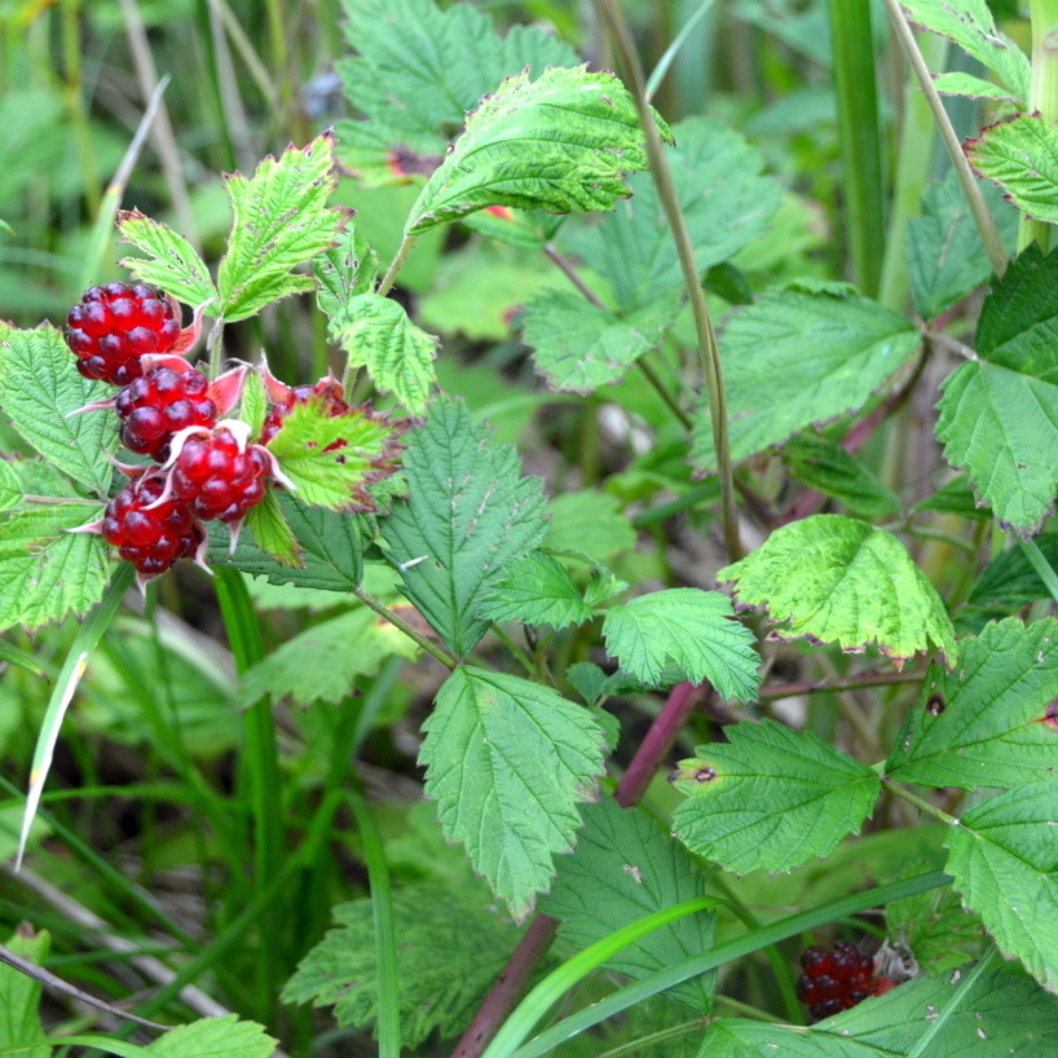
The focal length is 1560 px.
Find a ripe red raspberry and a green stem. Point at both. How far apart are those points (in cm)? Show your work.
Ripe red raspberry: at (120, 330), depth ≈ 16.9 cm
Green stem: at (406, 630), depth ≈ 18.4 cm
Difference in the image plane ≈ 4.4 cm
Depth difference = 18.4 - 16.9 = 1.5 cm
Straight-line distance = sqrt(difference in the image plane^2 + depth difference^2) = sqrt(4.4^2 + 1.5^2) = 4.6 cm
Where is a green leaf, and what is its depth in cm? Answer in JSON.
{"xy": [909, 1022], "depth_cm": 18.4}
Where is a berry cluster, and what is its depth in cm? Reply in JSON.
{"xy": [173, 426], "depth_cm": 16.3}
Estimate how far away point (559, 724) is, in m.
0.18
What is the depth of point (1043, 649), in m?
0.19
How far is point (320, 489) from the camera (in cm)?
16.4
